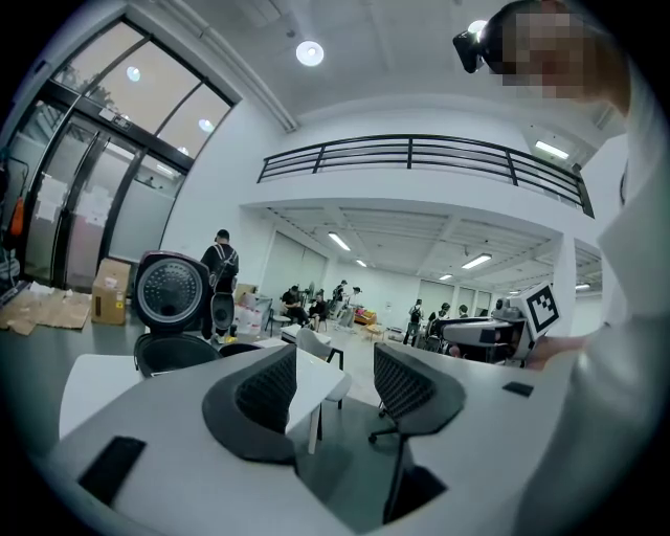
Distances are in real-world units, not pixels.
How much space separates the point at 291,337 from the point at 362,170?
2.410 meters

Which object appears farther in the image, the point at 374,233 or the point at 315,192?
the point at 374,233

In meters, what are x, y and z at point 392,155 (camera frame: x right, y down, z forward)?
(0.833, -1.674, 1.992)

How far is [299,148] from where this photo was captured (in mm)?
2729

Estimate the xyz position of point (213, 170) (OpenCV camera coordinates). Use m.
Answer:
(-2.333, -1.855, 2.264)

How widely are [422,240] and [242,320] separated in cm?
388.2

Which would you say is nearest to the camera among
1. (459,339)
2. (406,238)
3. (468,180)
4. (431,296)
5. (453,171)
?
(459,339)

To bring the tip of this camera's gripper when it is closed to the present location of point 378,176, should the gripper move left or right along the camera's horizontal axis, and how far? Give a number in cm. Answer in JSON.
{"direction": "right", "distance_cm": 53.1}

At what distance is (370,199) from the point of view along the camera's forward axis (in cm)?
185.2

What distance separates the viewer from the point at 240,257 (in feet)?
10.501

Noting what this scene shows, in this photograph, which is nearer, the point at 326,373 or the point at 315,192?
the point at 326,373

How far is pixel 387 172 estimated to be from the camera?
1.775 meters

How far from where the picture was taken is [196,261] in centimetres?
45.4

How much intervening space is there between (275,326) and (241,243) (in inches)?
86.14

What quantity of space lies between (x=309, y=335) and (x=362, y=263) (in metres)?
3.755

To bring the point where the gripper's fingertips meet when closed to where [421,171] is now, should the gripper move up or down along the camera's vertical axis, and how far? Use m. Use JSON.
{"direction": "up", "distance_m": 1.231}

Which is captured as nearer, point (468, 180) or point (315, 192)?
point (468, 180)

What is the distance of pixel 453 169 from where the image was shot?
1644mm

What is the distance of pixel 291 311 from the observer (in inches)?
149.20

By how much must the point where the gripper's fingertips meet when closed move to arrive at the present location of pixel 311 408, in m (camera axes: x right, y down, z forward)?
(-0.104, 0.502, 0.384)

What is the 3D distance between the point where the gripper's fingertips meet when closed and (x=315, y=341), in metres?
1.436

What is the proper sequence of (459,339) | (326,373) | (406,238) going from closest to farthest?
1. (459,339)
2. (326,373)
3. (406,238)

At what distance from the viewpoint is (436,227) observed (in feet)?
8.053

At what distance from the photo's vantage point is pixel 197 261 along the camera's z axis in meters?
0.459

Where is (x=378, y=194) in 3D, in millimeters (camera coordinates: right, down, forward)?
(513, -891, 1779)

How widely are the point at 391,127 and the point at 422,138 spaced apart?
702mm

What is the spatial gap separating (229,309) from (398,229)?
3175 mm
